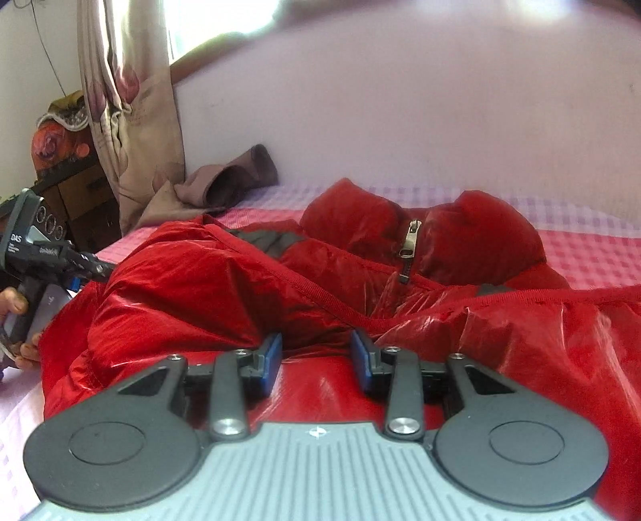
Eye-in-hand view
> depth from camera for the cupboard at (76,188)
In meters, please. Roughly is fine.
0.74
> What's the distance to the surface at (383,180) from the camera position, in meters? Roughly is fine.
0.47
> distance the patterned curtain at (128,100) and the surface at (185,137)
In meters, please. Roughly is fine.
0.22
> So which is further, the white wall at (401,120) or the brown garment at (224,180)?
brown garment
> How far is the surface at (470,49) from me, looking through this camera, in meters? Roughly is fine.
0.29
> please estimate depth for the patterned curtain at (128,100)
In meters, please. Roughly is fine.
0.64
